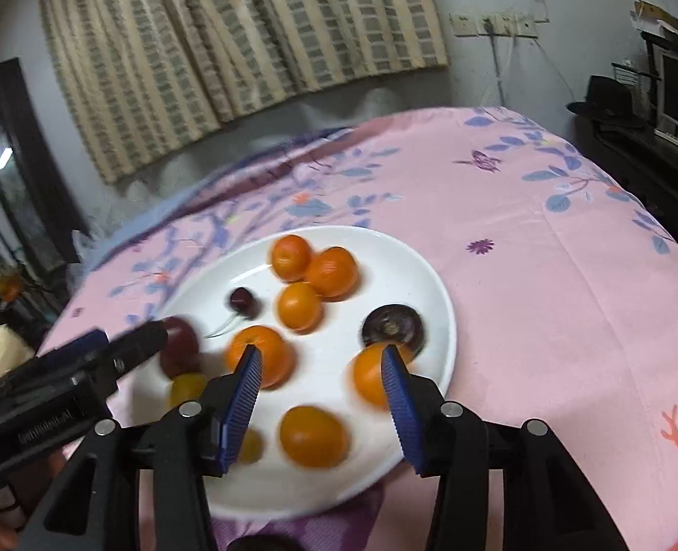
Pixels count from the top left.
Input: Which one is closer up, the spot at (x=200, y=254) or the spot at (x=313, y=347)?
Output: spot at (x=313, y=347)
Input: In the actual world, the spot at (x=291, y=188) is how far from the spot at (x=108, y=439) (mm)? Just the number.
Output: 445
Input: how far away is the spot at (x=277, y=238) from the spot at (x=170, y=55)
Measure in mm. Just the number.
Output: 852
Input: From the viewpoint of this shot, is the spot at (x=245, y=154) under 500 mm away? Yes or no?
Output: No.
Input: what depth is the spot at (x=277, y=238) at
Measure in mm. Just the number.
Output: 302
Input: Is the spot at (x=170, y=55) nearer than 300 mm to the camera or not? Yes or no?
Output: No.
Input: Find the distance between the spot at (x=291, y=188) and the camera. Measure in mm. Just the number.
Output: 459
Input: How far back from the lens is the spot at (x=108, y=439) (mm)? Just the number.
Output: 53
